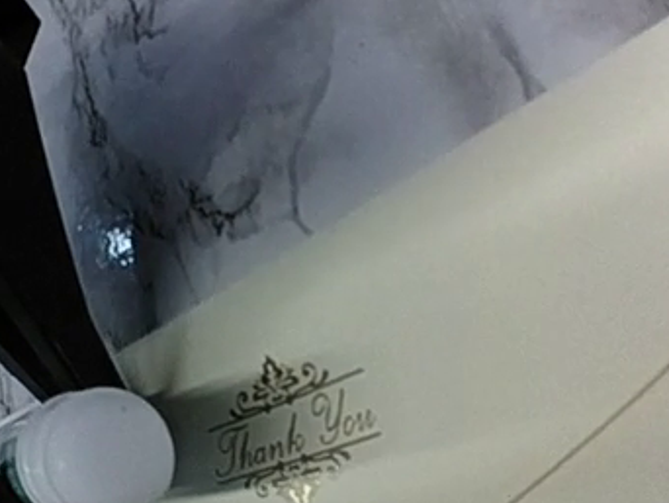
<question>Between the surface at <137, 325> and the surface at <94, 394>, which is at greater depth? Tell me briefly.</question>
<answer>The surface at <137, 325> sits farther back.</answer>
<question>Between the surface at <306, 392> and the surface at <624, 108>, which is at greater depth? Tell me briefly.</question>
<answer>The surface at <306, 392> sits farther back.</answer>
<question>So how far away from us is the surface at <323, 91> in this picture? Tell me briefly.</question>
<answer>Close to 0.110 m.</answer>
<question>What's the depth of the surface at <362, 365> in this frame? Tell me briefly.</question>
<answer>That's 0.097 m.</answer>
